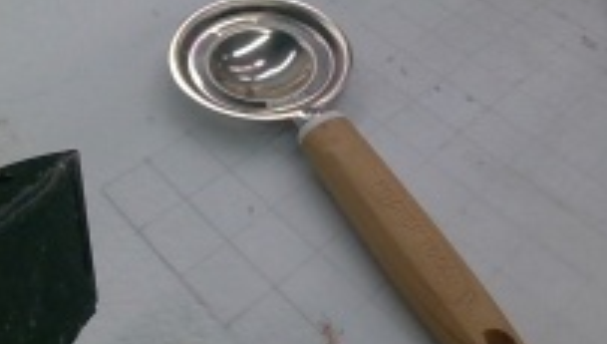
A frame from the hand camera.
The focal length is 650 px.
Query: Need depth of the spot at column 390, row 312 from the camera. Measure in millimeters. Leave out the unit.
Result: 208
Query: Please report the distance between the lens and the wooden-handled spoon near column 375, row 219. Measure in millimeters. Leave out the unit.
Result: 209
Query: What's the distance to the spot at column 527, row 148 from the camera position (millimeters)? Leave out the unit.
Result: 251
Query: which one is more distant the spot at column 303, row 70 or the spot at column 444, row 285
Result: spot at column 303, row 70
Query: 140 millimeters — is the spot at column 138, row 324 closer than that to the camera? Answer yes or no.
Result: no
